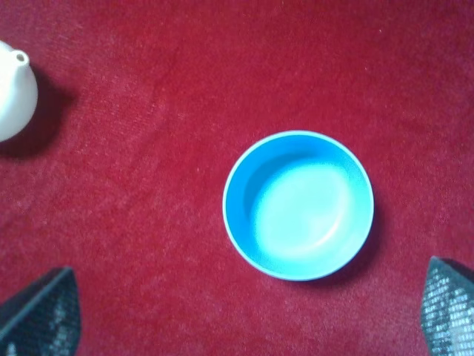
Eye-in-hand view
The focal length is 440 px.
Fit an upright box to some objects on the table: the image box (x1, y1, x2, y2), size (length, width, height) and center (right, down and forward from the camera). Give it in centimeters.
- blue bowl: [223, 131, 374, 280]; [11.2, 11.1, 5.2]; [4.7, 2.1, 37.0] cm

